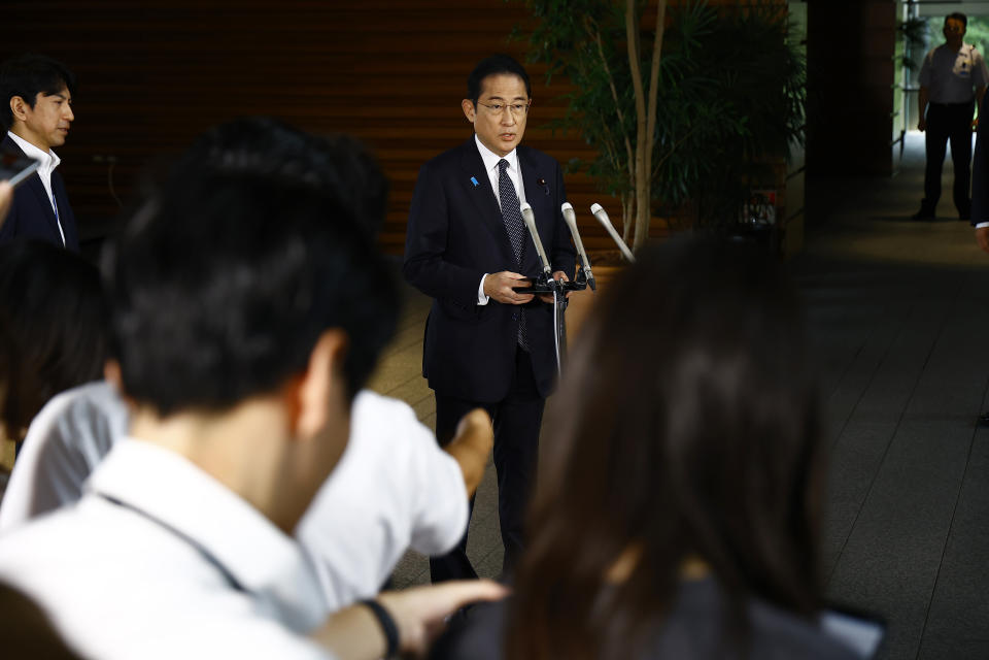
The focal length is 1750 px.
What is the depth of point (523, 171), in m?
4.754
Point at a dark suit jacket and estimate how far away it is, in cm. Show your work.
Position in the image: (474, 253)
Edge pixels: (472, 135), (480, 401)
Apparent span = √((480 − 472)² + (401 − 135)²) = 266 px
Actual span ≈ 70.4 cm
Depth = focal length × actual span ÷ apparent span = 1750 × 70.4 ÷ 266 = 463.2 cm
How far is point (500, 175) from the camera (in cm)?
469.3
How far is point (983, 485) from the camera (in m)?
5.604
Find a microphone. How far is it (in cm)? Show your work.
Position in the image: (578, 242)
Edge pixels: (565, 202), (594, 290)
Apparent span = √((594 − 565)² + (290 − 202)²) = 93 px
Actual span ≈ 22.0 cm
Depth = focal length × actual span ÷ apparent span = 1750 × 22.0 ÷ 93 = 414.0 cm
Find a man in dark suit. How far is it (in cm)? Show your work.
Position in the image: (482, 287)
Edge pixels: (474, 575), (486, 60)
Apparent span = √((486 − 474)² + (575 − 60)²) = 515 px
Actual span ≈ 137.1 cm
Depth = focal length × actual span ÷ apparent span = 1750 × 137.1 ÷ 515 = 465.9 cm
